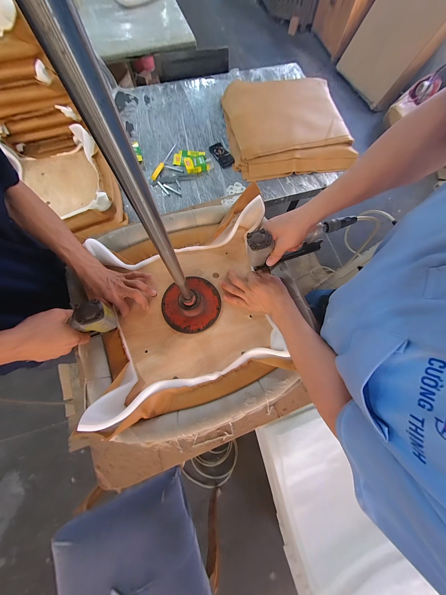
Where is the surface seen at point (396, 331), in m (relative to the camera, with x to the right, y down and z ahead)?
(0.171, 0.033, 0.192)

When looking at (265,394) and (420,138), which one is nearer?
(420,138)

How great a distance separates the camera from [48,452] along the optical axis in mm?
1136

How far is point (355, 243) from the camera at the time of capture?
4.427 ft

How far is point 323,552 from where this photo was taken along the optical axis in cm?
72.5

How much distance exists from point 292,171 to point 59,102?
109.3 centimetres

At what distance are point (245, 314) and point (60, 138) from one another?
124.0 cm

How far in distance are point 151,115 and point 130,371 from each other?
1.42m

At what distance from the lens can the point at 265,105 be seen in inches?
40.34

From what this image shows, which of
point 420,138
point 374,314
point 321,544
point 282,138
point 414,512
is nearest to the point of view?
point 414,512

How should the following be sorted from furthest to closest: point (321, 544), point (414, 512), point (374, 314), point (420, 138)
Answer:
point (321, 544), point (420, 138), point (374, 314), point (414, 512)

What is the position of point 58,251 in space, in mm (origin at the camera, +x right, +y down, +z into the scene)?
(-359, -100, 426)

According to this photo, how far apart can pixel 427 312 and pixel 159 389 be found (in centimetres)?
44.2

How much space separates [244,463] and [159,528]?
103.2 cm

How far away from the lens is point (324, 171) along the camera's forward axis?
108.2 cm

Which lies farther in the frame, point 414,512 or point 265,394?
point 265,394

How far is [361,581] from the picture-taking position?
0.71 meters

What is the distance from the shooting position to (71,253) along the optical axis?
43.2cm

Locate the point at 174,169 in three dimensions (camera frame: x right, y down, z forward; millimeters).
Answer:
(-261, -685, 1046)

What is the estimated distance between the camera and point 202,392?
43.8 centimetres

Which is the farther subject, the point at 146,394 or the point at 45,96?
the point at 45,96

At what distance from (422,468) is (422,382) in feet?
0.21

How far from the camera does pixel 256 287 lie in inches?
18.23
